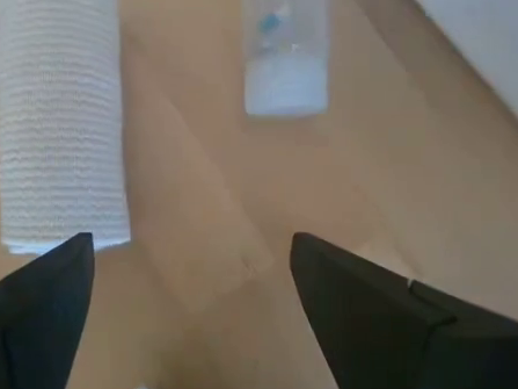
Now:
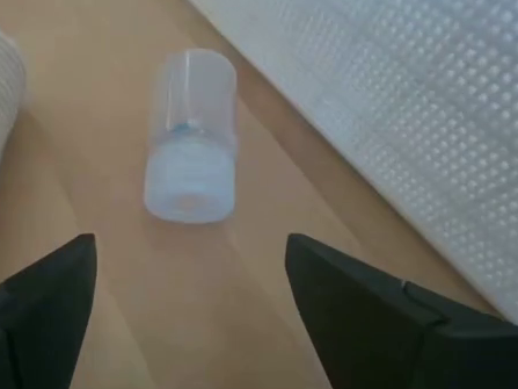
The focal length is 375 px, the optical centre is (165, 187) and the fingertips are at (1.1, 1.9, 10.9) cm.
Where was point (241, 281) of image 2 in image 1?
[335, 162]
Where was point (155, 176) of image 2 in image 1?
[253, 89]
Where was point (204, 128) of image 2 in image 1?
[296, 43]
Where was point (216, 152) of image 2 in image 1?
[308, 63]
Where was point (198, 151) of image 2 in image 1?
[292, 65]
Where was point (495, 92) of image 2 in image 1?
out of view
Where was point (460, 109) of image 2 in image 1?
out of view
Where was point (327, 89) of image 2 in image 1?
out of view
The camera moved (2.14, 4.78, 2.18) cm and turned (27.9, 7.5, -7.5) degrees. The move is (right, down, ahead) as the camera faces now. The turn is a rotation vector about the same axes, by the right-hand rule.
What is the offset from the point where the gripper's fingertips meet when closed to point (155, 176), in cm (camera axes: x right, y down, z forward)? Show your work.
In image 1: (253, 89)
Lens distortion: small
Without the rotation = (253, 89) rotated by (-27.9, -7.5, 7.5) degrees = (201, 284)
Disparity in y = 284 - 176 = 108 px
Pixels from centre = 284 - 187 = 97 px
Depth = (focal length * move down - pixels from centre * move ahead) / disparity = (375 * 4.78 - 97 * 2.18) / 108 = (1792.5 - 211.46) / 108 = 1581.04 / 108 = 14.6 cm
Right of the camera = (x - centre x) * depth / focal length = (155 - 165) * 14.6 / 375 = -0.4 cm
Down from the camera = (y - centre y) * depth / focal length = (176 - 187) * 14.6 / 375 = -0.4 cm
Offset = (right, down, depth) - fingertips = (-0.4, -0.4, 14.6) - (1.1, 1.9, 10.9) = (-1.5, -2.3, 3.7) cm
Between the fingers? no
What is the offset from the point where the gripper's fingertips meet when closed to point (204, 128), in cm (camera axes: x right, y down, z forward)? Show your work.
In image 1: (296, 43)
Lens distortion: small
Without the rotation = (296, 43) rotated by (-27.9, -7.5, 7.5) degrees = (242, 247)
Disparity in y = 247 - 128 = 119 px
Pixels from centre = 247 - 187 = 60 px
Depth = (focal length * move down - pixels from centre * move ahead) / disparity = (375 * 4.78 - 60 * 2.18) / 119 = (1792.5 - 130.8) / 119 = 1661.7 / 119 = 14.0 cm
Right of the camera = (x - centre x) * depth / focal length = (204 - 165) * 14.0 / 375 = 1.5 cm
Down from the camera = (y - centre y) * depth / focal length = (128 - 187) * 14.0 / 375 = -2.2 cm
Offset = (right, down, depth) - fingertips = (1.5, -2.2, 14.0) - (1.1, 1.9, 10.9) = (0.4, -4.1, 3.1) cm
Between the fingers? no
